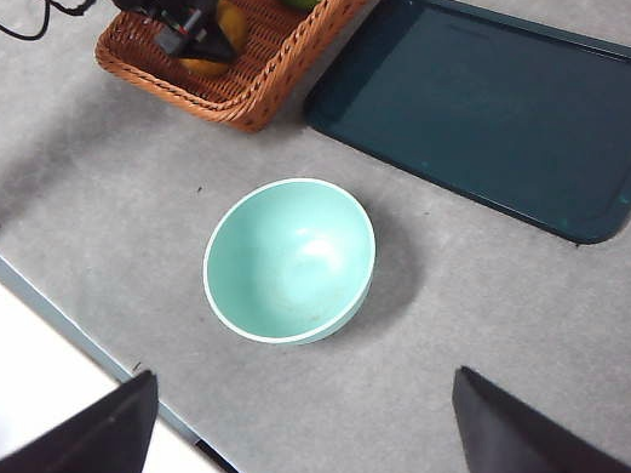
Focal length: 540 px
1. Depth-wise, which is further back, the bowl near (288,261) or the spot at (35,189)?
spot at (35,189)
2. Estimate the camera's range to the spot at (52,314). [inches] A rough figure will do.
18
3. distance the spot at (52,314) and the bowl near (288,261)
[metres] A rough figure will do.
0.21
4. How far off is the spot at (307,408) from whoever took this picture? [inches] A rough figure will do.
15
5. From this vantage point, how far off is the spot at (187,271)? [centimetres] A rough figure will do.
45
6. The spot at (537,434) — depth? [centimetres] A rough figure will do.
9
